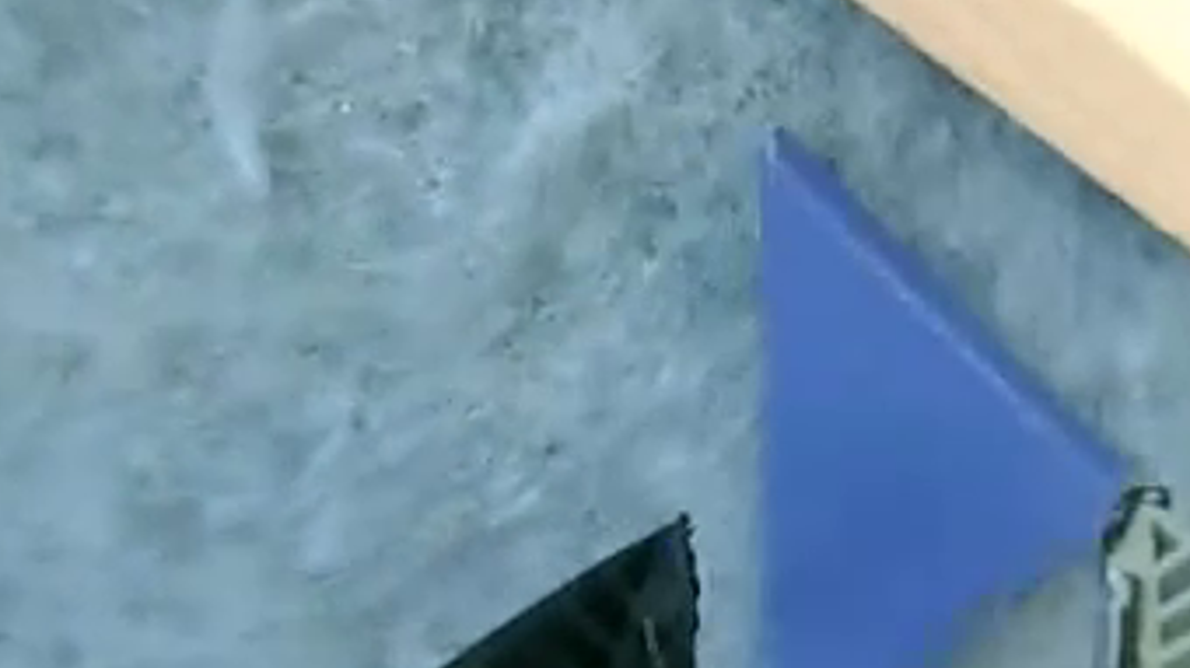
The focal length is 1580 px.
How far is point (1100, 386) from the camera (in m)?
0.147
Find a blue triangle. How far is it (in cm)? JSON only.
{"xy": [936, 484], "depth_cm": 14.5}
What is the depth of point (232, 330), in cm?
14.8
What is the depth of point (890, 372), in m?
0.141
